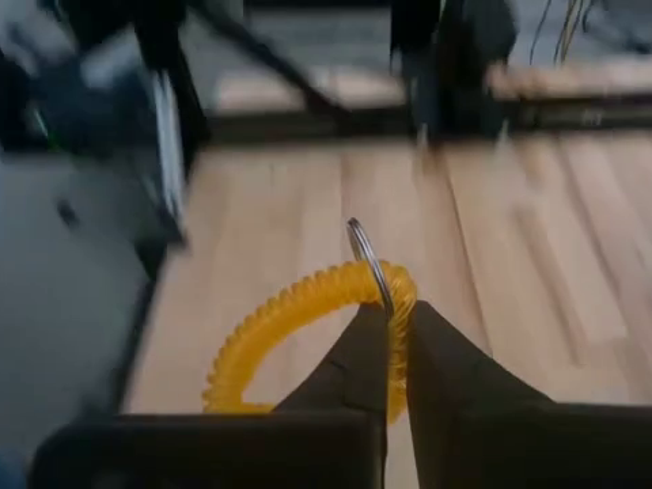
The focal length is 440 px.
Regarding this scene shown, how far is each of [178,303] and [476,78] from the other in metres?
0.443

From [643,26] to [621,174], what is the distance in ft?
8.817

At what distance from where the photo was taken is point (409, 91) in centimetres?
64.1

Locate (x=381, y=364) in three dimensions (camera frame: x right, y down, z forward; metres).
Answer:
(0.009, 0.020, 0.071)

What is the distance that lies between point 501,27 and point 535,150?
0.168 m

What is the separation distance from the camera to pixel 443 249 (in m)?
0.483

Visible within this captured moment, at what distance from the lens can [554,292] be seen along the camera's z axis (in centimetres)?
43.6

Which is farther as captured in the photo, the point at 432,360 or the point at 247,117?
the point at 247,117

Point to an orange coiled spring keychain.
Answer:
(311, 334)

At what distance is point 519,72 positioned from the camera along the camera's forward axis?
68.9 cm

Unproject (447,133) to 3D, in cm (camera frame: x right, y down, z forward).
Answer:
(16.5, -14.9, 58.7)

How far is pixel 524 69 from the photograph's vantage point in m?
0.693

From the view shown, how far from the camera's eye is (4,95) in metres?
0.581

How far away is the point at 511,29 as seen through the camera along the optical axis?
0.496m

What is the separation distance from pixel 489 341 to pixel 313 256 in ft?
0.673

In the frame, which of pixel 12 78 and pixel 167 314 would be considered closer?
pixel 167 314

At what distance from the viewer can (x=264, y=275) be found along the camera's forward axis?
1.583 feet

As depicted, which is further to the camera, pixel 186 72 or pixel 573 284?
pixel 186 72
